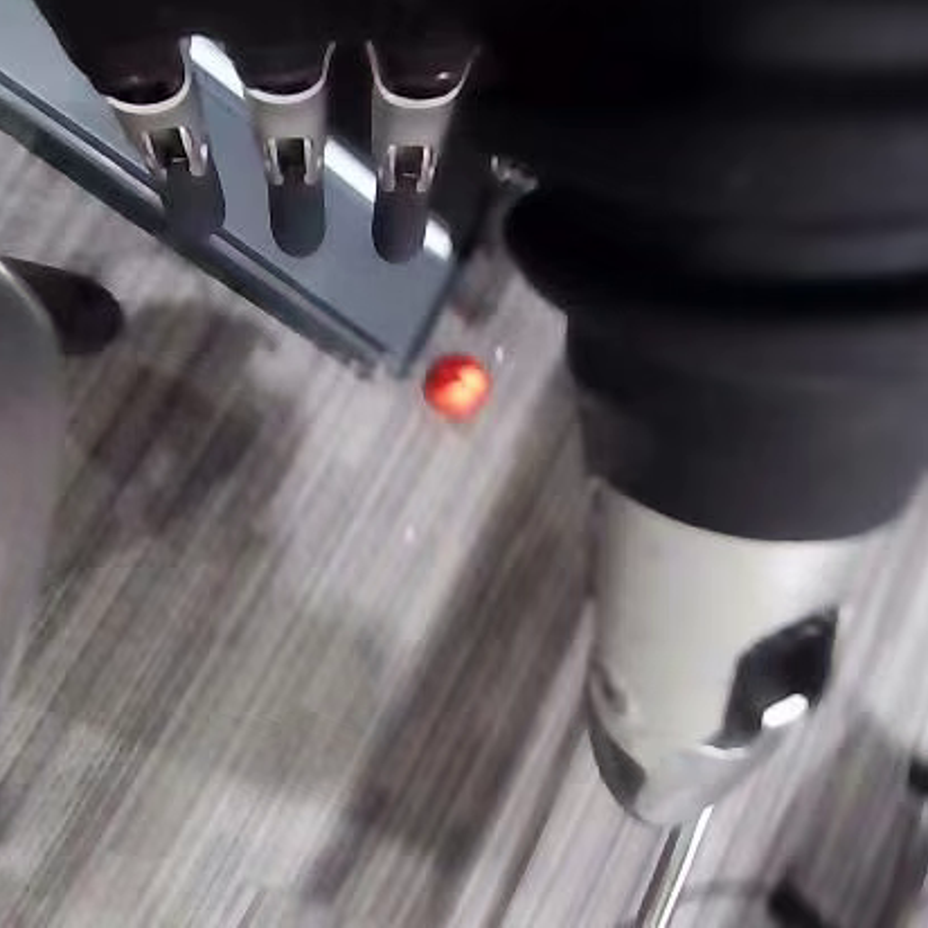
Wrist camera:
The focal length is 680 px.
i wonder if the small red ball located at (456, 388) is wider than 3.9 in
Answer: No
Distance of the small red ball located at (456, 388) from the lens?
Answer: 63.0 cm
